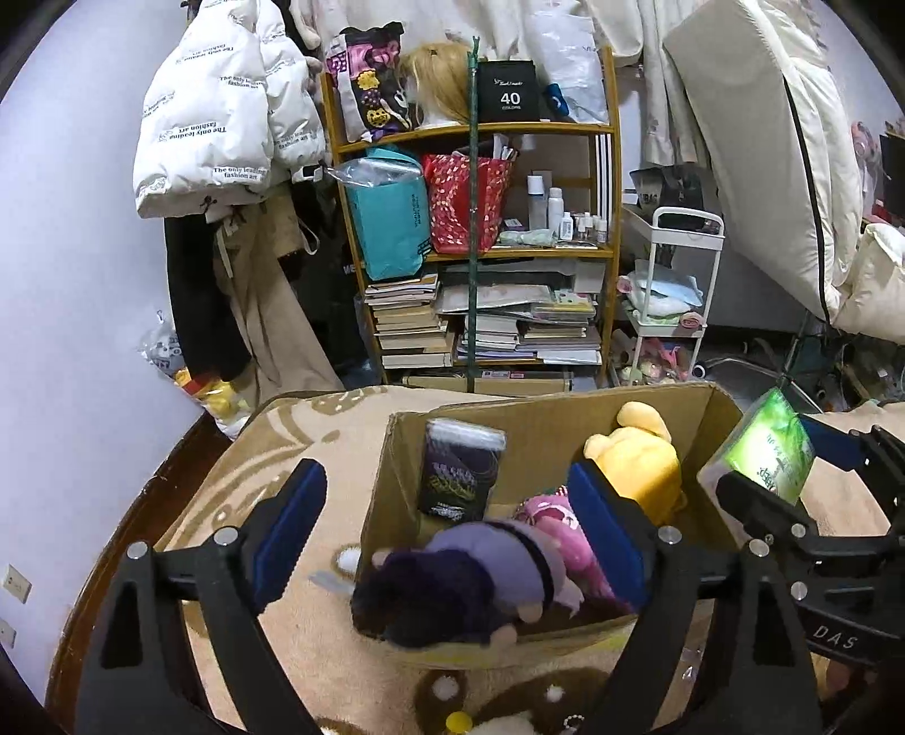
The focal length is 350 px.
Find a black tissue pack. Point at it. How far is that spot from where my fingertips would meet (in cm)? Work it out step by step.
Where the fingertips would meet: pixel (446, 459), depth ≈ 13.1 cm
Black tissue pack: pixel (460, 472), depth ≈ 20.9 cm
Ahead = object depth - fingertip depth = 20.9 - 13.1 = 7.8 cm
Right of the fingertips ≈ 0.8 cm
Down from the fingertips ≈ 2.9 cm
Distance = sqrt(ahead^2 + right^2 + down^2) = sqrt(7.8^2 + 0.8^2 + 2.9^2) = 8.4 cm
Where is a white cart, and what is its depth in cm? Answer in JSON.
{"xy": [673, 306], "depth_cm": 68.7}
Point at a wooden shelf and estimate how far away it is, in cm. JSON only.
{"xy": [547, 253], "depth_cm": 80.8}
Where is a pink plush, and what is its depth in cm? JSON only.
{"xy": [557, 526], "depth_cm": 17.7}
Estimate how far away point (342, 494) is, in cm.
29.8
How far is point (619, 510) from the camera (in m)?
0.078
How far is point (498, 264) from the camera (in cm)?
87.9
